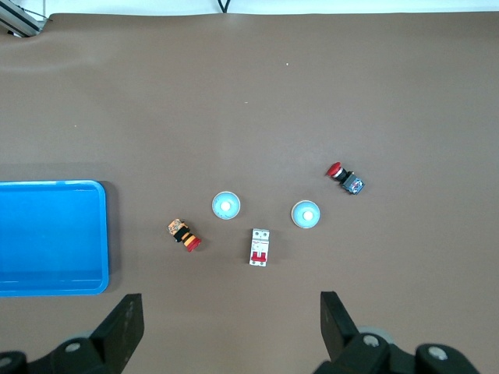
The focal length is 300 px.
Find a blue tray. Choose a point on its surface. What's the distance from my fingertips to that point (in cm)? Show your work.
Where the fingertips would meet: pixel (231, 297), depth ≈ 16.4 cm
Blue tray: pixel (52, 221), depth ≈ 70.9 cm
Ahead = object depth − fingertip depth = 70.9 − 16.4 = 54.5 cm
Right of the fingertips ≈ -46.0 cm
Down from the fingertips ≈ 2.0 cm
Distance = √(ahead² + right² + down²) = √(54.5² + (-46.0)² + 2.0²) = 71.3 cm
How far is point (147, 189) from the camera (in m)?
0.705
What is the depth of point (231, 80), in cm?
69.5
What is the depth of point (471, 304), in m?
0.690
